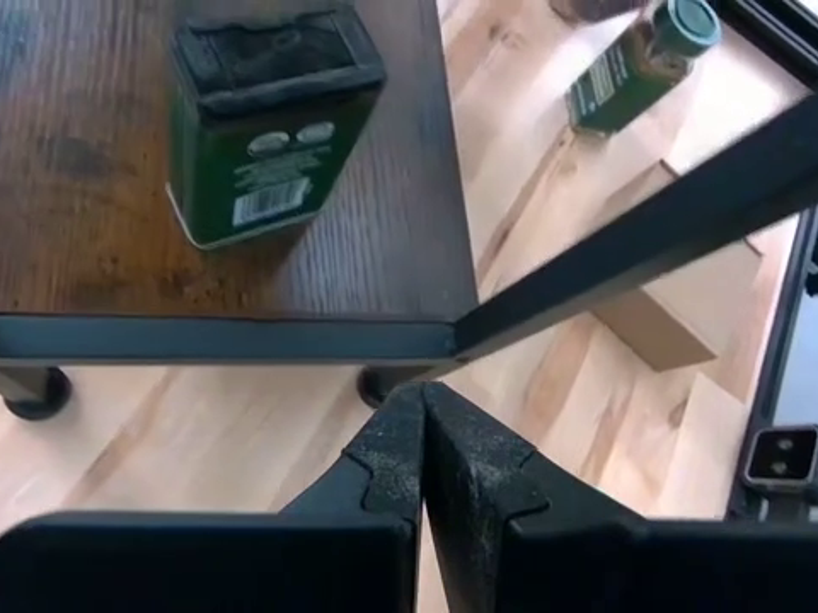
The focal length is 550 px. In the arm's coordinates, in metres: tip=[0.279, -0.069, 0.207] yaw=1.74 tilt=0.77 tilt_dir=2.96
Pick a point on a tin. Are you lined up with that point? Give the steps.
Tin: pixel (266, 126)
Where the gripper would land if lowered vertically: (261, 478)
Error right in the image ≈ -0.029 m
Error up in the image ≈ 0.084 m
Image right, in the arm's axes = (cos(yaw), sin(yaw)) = (cos(1.74), sin(1.74)) = (-0.168, 0.986)
Image up, in the arm's axes = (-sin(yaw), cos(yaw)) = (-0.986, -0.168)
Move = error right × image right + error up × image up = -0.029 × (-0.168, 0.986) + 0.084 × (-0.986, -0.168) = (-0.078, -0.043) m
New position = tip + move = (0.279, -0.069) + (-0.078, -0.043) = (0.201, -0.112) m
Distance to move = √((-0.078)² + (-0.043)²) = 0.089 m
Lined up (within 0.02 m)? 0.089 ≥ 0.02, so no
